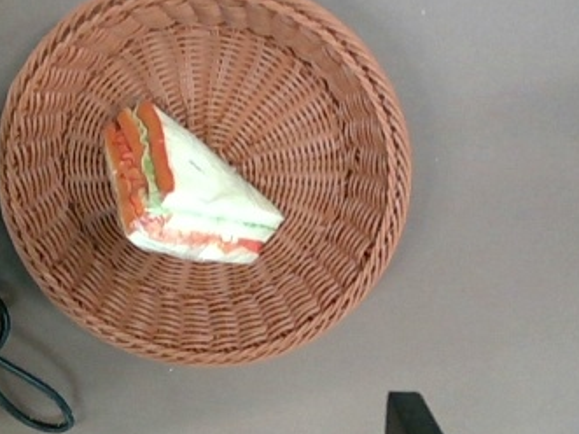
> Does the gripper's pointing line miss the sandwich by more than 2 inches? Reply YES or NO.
NO
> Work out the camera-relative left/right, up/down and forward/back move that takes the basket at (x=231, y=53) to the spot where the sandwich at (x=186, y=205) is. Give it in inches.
Left by 1.0 inches, down by 4.3 inches, back by 3.2 inches
